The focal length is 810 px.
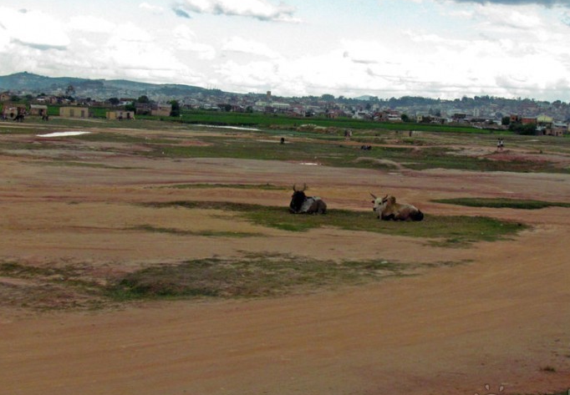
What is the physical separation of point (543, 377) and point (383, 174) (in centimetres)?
3811

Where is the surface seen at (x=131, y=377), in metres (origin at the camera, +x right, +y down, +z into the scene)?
(-1.94, 2.28, 10.28)

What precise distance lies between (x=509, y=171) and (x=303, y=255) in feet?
127

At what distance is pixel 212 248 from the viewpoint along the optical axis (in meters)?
19.4

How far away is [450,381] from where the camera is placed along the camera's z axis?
10.5 meters

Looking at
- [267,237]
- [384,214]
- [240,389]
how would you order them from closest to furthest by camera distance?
[240,389]
[267,237]
[384,214]

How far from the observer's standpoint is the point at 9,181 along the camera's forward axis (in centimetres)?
3416

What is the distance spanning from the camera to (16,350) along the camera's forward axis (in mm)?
11244

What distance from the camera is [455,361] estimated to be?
11.4 m

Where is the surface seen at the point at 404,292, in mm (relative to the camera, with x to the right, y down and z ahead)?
(2325, 1860, 15792)

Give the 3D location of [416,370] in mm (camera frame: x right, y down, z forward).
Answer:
(1780, 2340, 10941)

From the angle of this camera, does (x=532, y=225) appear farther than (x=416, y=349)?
Yes

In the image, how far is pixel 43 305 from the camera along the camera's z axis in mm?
13709

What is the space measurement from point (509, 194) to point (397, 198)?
7.13m

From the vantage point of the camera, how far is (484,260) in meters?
19.8

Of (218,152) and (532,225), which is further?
(218,152)

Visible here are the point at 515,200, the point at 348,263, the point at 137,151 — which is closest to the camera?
the point at 348,263

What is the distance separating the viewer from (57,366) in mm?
10640

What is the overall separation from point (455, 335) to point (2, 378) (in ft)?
22.3

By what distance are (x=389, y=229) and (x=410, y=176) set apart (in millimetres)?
23854

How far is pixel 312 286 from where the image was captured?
629 inches

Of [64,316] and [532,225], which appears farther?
[532,225]

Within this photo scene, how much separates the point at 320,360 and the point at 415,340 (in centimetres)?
195
